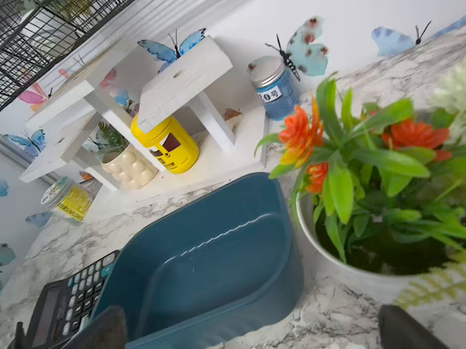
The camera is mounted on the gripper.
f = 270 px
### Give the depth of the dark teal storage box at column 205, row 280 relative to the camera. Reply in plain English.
The camera is 35.5 cm from the dark teal storage box at column 205, row 280.

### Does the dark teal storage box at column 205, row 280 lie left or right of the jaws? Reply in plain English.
That's left.

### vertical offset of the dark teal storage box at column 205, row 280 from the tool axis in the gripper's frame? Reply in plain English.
For the arm to point straight at the dark teal storage box at column 205, row 280, its up/down shift in the gripper's frame is 19.1 cm down.

